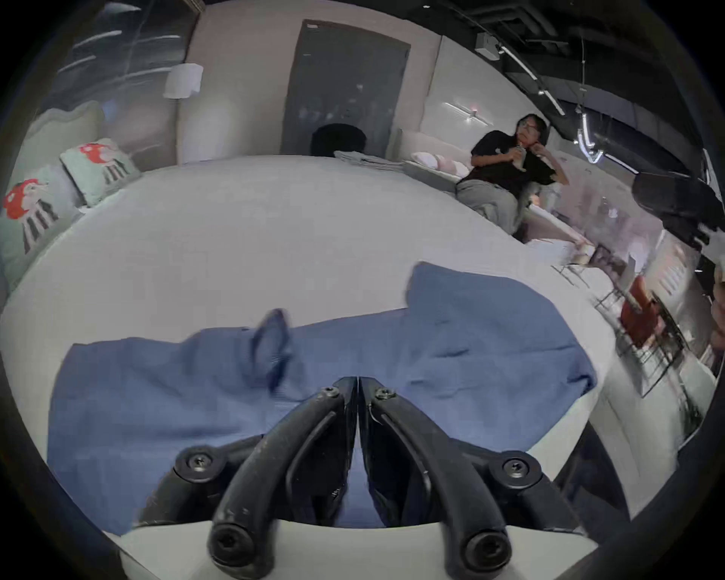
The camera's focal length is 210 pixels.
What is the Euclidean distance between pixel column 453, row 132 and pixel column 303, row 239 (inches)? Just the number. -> 144.0
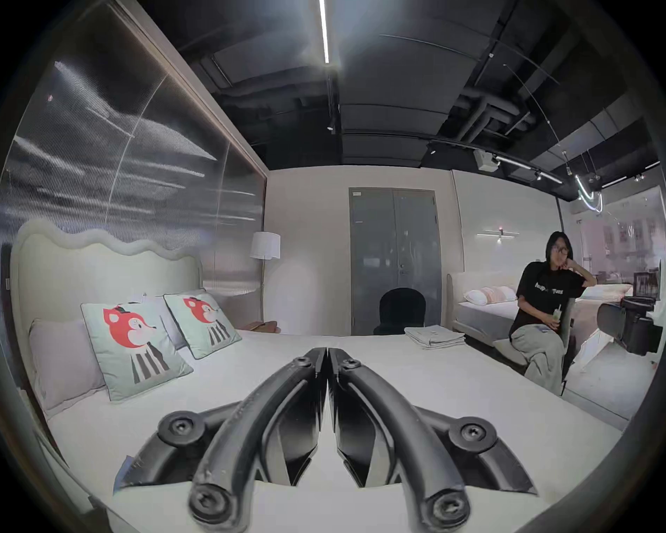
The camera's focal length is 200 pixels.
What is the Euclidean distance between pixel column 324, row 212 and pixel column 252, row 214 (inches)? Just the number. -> 43.0
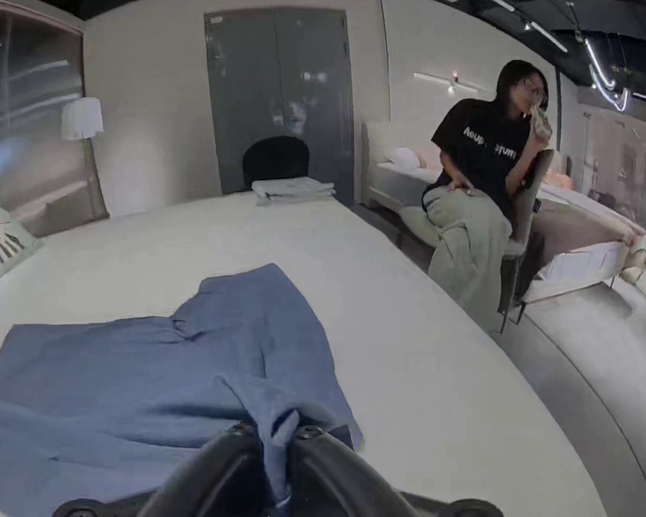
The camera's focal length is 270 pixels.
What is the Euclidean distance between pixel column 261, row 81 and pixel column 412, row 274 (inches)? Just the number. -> 104.2
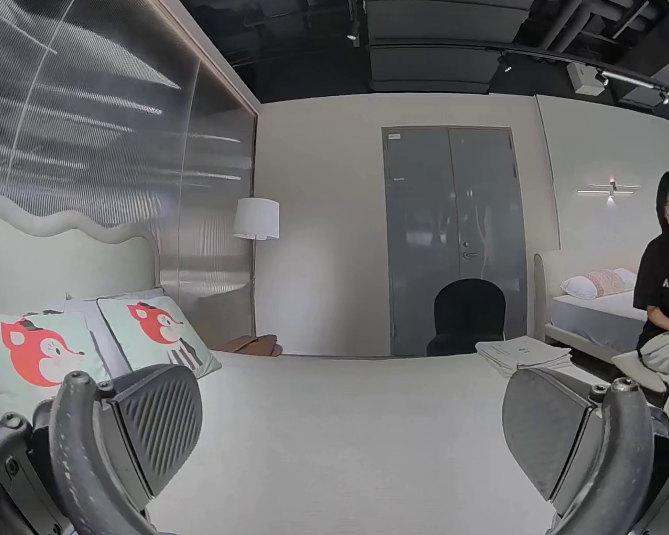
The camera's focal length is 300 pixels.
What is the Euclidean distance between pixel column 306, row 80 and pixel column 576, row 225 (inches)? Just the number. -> 136.7
